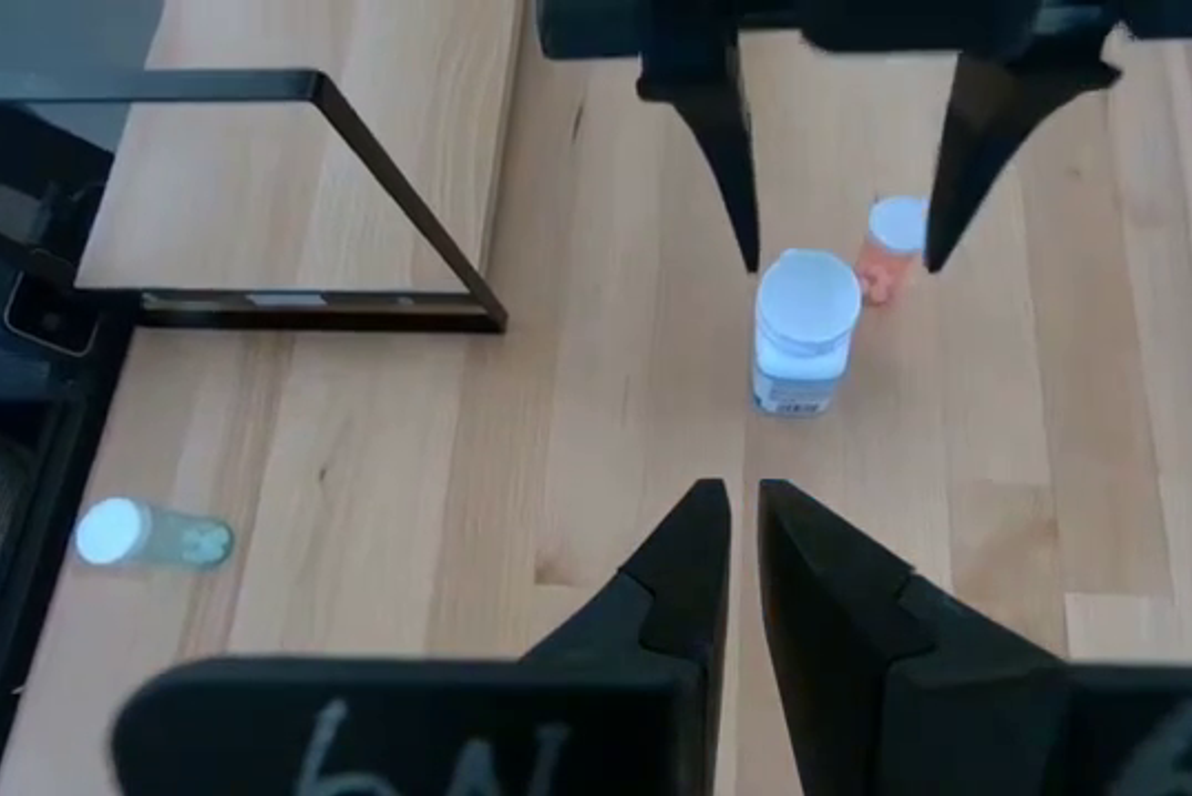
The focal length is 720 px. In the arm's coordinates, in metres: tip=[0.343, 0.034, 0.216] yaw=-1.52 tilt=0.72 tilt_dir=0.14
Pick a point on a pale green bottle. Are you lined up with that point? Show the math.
Pale green bottle: pixel (156, 535)
Spot straight below the gripper: (736, 613)
Offset right in the image ≈ -0.238 m
Offset up in the image ≈ 0.026 m
Image right, in the arm's axes = (cos(yaw), sin(yaw)) = (cos(-1.52), sin(-1.52)) = (0.051, -0.999)
Image up, in the arm's axes = (-sin(yaw), cos(yaw)) = (0.999, 0.051)
Move = offset right × image right + offset up × image up = -0.238 × (0.051, -0.999) + 0.026 × (0.999, 0.051) = (0.014, 0.239) m
Goal = tip + move = (0.343, 0.034) + (0.014, 0.239) = (0.357, 0.273) m
Length of the move = √(0.014² + 0.239²) = 0.239 m
Lined up (within 0.02 m)? 0.239 ≥ 0.02, so no
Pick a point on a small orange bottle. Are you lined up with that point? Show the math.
Small orange bottle: pixel (894, 242)
Spot straight below the gripper: (736, 613)
Offset right in the image ≈ 0.069 m
Offset up in the image ≈ 0.144 m
Image right, in the arm's axes = (cos(yaw), sin(yaw)) = (cos(-1.52), sin(-1.52)) = (0.051, -0.999)
Image up, in the arm's axes = (-sin(yaw), cos(yaw)) = (0.999, 0.051)
Move = offset right × image right + offset up × image up = 0.069 × (0.051, -0.999) + 0.144 × (0.999, 0.051) = (0.147, -0.062) m
Goal = tip + move = (0.343, 0.034) + (0.147, -0.062) = (0.490, -0.028) m
Length of the move = √(0.147² + (-0.062)²) = 0.160 m
Lined up (within 0.02 m)? 0.160 ≥ 0.02, so no
